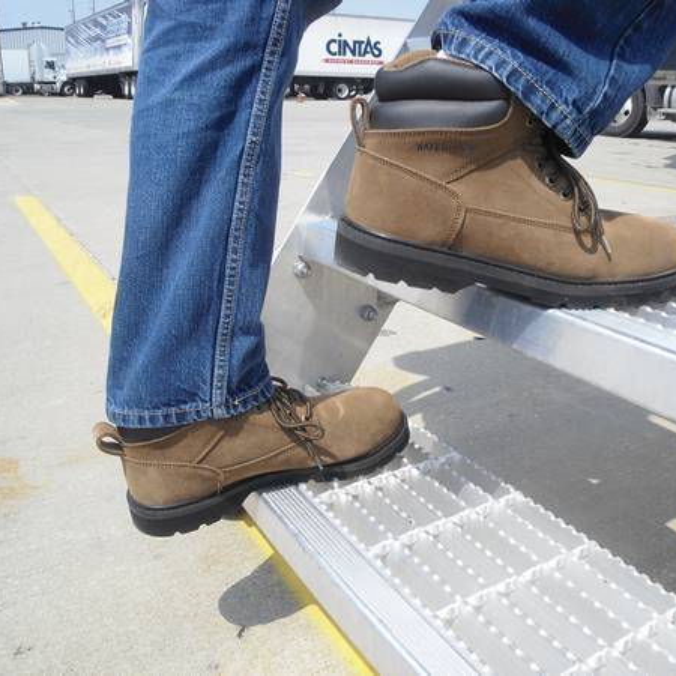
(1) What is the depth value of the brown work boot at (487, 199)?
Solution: 108.0 cm.
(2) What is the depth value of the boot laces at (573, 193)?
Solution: 110.0 cm.
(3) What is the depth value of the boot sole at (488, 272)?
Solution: 108.4 cm.
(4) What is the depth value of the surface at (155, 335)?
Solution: 108.1 cm.
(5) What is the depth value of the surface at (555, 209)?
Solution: 108.5 cm.
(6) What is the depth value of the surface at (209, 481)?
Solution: 112.5 cm.
